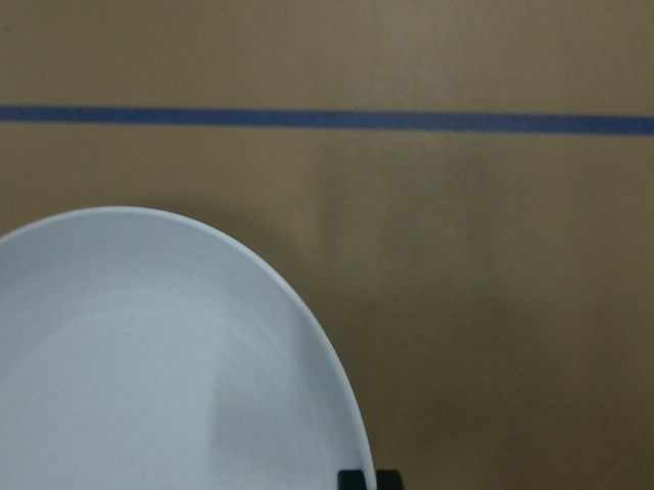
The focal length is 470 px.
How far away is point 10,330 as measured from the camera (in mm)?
212

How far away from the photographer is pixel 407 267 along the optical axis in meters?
0.213

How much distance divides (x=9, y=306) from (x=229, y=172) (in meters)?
0.116

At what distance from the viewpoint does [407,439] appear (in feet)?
0.632

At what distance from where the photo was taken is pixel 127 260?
0.202 metres

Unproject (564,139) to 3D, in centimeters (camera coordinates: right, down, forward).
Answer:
(11.0, -4.9, 22.0)

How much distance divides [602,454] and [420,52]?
0.653 feet

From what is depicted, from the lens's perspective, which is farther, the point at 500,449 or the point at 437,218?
the point at 437,218

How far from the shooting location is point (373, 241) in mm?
218

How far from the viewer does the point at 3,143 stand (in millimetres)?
260

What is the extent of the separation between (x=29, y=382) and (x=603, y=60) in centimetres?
30.9

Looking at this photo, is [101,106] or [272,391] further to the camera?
[101,106]

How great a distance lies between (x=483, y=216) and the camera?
0.705 ft

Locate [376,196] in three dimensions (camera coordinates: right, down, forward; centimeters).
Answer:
(2.3, -2.2, 22.4)

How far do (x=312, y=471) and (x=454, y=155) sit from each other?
15.1cm

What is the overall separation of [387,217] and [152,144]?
0.423 feet

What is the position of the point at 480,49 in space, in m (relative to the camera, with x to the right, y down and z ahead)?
(0.077, -0.098, 0.239)

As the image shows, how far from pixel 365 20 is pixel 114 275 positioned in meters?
0.180

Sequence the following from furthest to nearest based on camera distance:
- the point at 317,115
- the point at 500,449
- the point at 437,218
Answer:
the point at 317,115 → the point at 437,218 → the point at 500,449

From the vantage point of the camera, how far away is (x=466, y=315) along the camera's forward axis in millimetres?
204

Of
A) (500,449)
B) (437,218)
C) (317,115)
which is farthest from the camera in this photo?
(317,115)

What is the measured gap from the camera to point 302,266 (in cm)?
21.9

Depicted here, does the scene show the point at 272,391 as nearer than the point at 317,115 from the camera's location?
Yes
